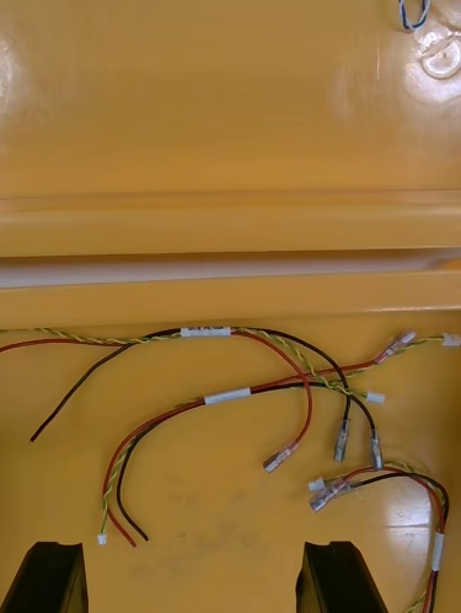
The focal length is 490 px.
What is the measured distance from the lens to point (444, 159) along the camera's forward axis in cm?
22.5

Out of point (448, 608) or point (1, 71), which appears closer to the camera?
point (1, 71)

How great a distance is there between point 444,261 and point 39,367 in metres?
0.184

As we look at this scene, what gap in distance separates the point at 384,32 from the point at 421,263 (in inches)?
4.16

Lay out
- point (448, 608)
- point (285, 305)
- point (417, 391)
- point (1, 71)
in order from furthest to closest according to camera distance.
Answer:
point (448, 608)
point (417, 391)
point (1, 71)
point (285, 305)

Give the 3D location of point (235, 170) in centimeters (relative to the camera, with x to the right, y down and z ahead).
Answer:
(0.2, -6.0, 21.8)

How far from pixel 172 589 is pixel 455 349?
0.659 ft

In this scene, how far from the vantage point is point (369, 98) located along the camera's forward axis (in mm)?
216

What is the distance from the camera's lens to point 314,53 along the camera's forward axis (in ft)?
0.689

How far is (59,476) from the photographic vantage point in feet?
0.807

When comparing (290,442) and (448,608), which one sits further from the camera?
(448,608)

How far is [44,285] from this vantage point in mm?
162

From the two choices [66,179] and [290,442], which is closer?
[66,179]

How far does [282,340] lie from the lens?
0.777ft

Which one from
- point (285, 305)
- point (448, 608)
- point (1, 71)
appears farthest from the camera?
point (448, 608)

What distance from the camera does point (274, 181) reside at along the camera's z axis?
22.1cm

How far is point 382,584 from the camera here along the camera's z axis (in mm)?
277

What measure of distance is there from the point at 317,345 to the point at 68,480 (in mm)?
147

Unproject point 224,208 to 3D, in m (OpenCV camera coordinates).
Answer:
(-0.002, -0.032, 0.162)

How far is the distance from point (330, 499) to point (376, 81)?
0.649 feet

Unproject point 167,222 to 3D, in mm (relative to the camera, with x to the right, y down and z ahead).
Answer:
(-21, -27, 160)

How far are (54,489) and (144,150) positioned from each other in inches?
7.02

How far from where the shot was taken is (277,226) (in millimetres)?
163
